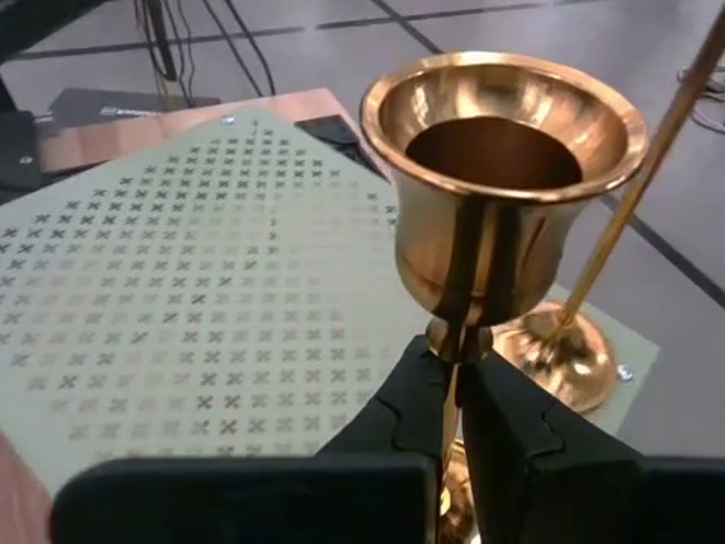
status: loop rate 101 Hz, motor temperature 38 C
Input: Work out how far the short gold candlestick at (502, 151) is from the surface at (420, 124).
Output: Best guess: 1.7 centimeters.
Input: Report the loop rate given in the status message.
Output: 101 Hz
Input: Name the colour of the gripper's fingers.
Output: The gripper's fingers are black.
Input: How far away from the viewer does the surface at (302, 342) sit?
Output: The surface at (302, 342) sits about 23.7 centimeters away.
Input: Tell me the distance from the camera to the surface at (420, 124).
Output: Roughly 8.9 centimeters.
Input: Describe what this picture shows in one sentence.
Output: A black gripper is around a shiny gold, cup-topped holder above a pale board printed with rows of small x-shaped marks, with another gold stand and a grey tiled floor behind.
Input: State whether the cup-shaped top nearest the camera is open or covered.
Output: Open at the top
